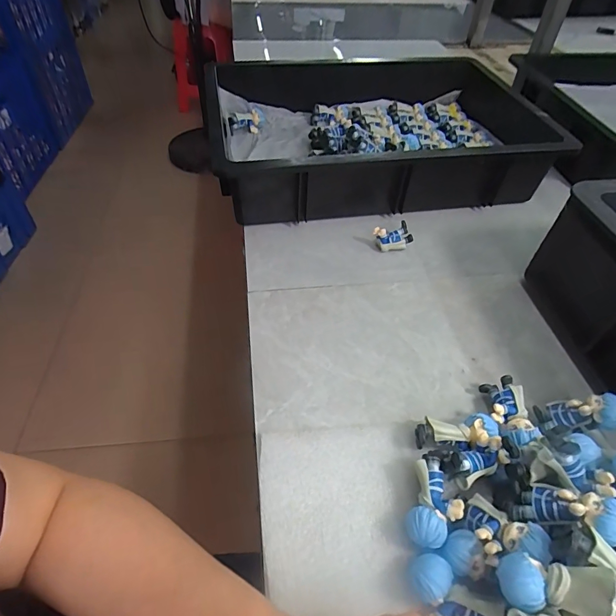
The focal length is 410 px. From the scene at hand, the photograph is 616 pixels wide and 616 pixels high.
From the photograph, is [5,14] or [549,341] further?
[5,14]

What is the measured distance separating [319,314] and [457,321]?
14.6cm

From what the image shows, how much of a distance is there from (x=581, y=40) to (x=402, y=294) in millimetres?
1149

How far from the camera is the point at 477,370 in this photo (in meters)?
0.396

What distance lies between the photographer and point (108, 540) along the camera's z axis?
25.7cm

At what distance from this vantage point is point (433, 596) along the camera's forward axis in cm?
25.2

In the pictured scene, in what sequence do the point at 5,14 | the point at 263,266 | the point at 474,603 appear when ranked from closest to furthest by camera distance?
the point at 474,603
the point at 263,266
the point at 5,14

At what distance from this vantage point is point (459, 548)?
266 mm

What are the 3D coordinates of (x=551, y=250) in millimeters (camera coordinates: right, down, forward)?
(257, -61, 436)

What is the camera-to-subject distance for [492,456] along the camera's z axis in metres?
0.305

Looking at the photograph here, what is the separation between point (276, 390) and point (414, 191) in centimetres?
31.3

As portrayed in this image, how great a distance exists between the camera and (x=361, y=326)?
42.2 cm

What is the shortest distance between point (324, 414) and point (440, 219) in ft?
1.091

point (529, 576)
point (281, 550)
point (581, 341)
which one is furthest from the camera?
point (581, 341)

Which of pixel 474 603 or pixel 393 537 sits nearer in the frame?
pixel 474 603

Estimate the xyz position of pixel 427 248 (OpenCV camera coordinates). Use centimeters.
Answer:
(14.6, -7.3, 50.5)

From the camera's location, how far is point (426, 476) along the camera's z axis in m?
0.296

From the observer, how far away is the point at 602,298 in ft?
1.226

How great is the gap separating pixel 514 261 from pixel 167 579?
0.480 meters

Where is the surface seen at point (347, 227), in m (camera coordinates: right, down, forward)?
(0.051, -0.105, 0.538)

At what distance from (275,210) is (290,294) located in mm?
123

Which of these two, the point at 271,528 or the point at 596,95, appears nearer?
the point at 271,528

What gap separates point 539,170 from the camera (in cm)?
53.8
